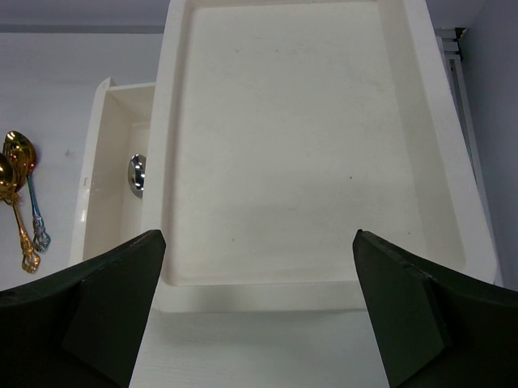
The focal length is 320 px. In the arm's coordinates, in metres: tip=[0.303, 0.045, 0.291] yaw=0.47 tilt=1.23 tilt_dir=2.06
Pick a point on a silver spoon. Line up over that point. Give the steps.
Silver spoon: at (137, 162)
Where the gripper would land: (261, 257)
Offset right in the image ≈ -0.152 m
Offset up in the image ≈ 0.136 m
Image right, in the arm's axes = (cos(yaw), sin(yaw)) = (cos(0.47), sin(0.47)) = (0.892, 0.453)
Image up, in the arm's axes = (-sin(yaw), cos(yaw)) = (-0.453, 0.892)
Move = offset right * image right + offset up * image up = -0.152 * (0.892, 0.453) + 0.136 * (-0.453, 0.892) = (-0.197, 0.052) m
Target = tip + move = (0.303, 0.045) + (-0.197, 0.052) = (0.106, 0.097) m
Length of the move = sqrt((-0.197)^2 + 0.052^2) = 0.204 m
Already lined up (within 0.02 m)? 0.204 >= 0.02, so no
